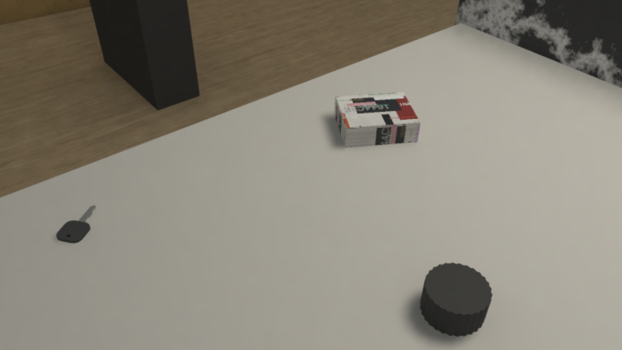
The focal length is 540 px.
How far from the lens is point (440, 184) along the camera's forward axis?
22.96 inches

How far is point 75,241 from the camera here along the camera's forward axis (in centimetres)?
50.8

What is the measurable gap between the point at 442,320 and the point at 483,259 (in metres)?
0.097

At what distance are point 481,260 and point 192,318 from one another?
263 mm

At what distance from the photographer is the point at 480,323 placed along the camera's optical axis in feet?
1.428

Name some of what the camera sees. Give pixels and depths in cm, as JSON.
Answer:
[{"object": "box", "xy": [375, 119], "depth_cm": 63.1}, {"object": "key", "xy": [75, 228], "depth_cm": 52.0}, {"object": "cap", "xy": [455, 299], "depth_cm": 42.7}]

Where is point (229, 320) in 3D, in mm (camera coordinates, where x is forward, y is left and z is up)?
(443, 67, -119)

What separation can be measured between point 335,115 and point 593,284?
0.343 metres

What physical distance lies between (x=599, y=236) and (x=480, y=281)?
166 mm

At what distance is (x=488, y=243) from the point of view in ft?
1.687

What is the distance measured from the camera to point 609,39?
0.743 metres

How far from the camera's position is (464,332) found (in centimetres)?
43.0

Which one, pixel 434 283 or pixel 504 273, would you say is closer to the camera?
pixel 434 283

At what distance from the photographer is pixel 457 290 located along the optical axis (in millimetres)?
434

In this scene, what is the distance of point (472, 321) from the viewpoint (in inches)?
16.68

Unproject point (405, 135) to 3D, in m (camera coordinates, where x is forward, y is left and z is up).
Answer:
(0.637, -0.112, 0.046)

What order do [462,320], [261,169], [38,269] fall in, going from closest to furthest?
[462,320]
[38,269]
[261,169]

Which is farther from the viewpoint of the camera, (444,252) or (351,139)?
(351,139)
